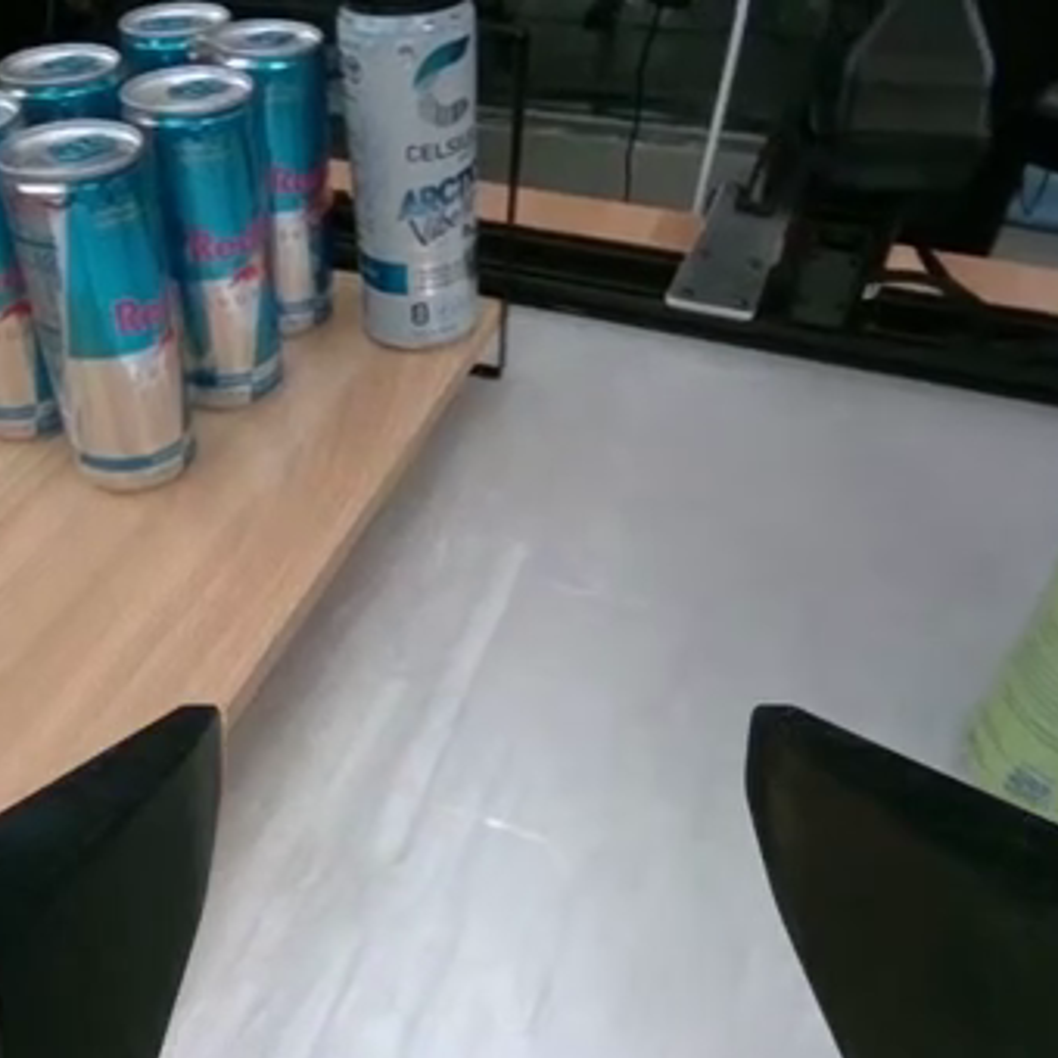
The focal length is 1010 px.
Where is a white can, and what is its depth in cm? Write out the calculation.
Pixel: (427, 175)
Endpoints: (353, 174), (474, 174)
Span in the image = 474 - 353 = 121 px
Actual span: about 5.3 cm
Distance from the camera = focal length * actual span / span in the image = 1010 * 5.3 / 121 = 44.2 cm
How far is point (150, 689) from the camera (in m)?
0.33
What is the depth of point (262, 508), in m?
0.40
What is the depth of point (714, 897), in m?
0.33
